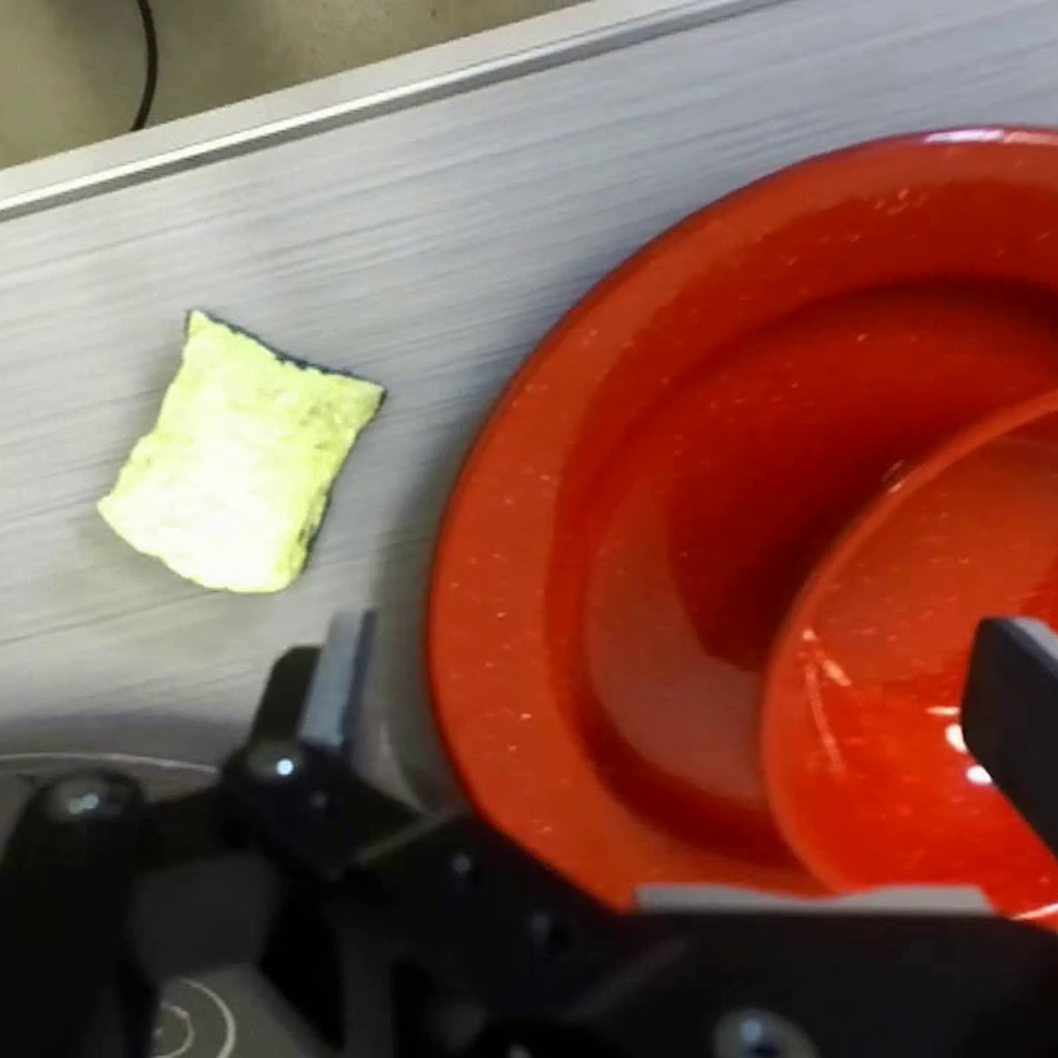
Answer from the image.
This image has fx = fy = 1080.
| the sponge est. width | 49 mm. |
| the plate range from camera | 301 mm. |
| the sponge observed depth | 286 mm. |
| 3D dist the sponge at pixel (240, 469) to the plate at pixel (654, 544) | 115 mm. |
